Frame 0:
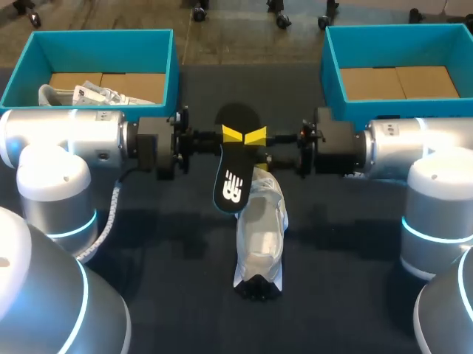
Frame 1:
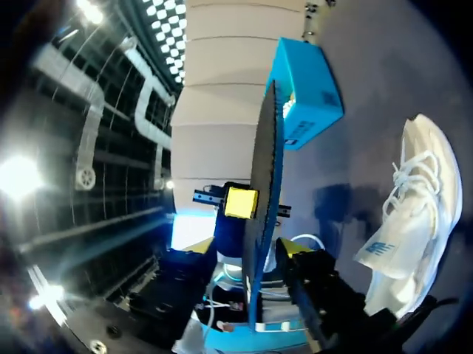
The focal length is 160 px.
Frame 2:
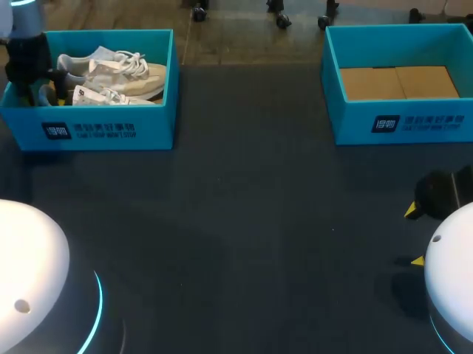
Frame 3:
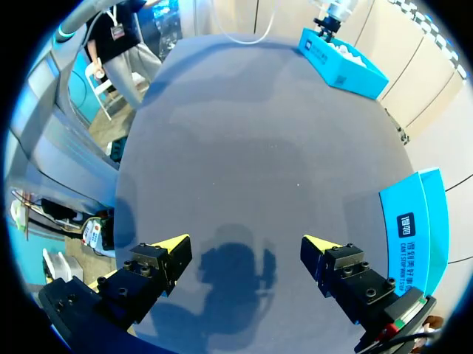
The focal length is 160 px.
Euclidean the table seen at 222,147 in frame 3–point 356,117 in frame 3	0.44 meters
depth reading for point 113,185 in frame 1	3.36 meters
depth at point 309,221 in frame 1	0.53 meters
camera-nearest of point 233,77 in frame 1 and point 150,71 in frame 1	point 233,77 in frame 1
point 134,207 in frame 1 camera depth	4.33 meters
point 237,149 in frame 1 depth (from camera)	1.80 meters
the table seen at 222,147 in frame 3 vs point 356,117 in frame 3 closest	the table seen at 222,147 in frame 3
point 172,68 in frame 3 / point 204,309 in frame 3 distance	0.73 meters
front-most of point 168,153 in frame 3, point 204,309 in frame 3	point 204,309 in frame 3
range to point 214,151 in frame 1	1.79 meters
